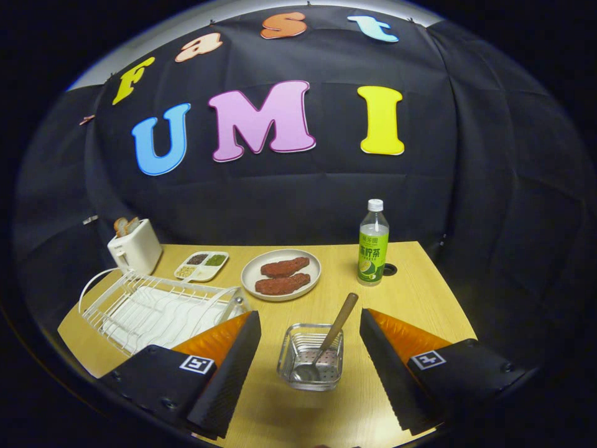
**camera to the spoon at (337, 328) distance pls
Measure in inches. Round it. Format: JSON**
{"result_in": 9}

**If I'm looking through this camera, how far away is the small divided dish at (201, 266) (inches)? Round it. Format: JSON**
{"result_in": 22}

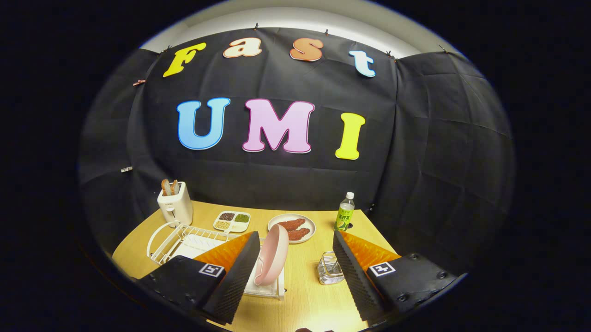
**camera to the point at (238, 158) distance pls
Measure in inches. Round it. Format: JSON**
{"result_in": 28}

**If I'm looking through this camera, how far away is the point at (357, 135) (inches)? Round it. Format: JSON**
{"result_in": 32}

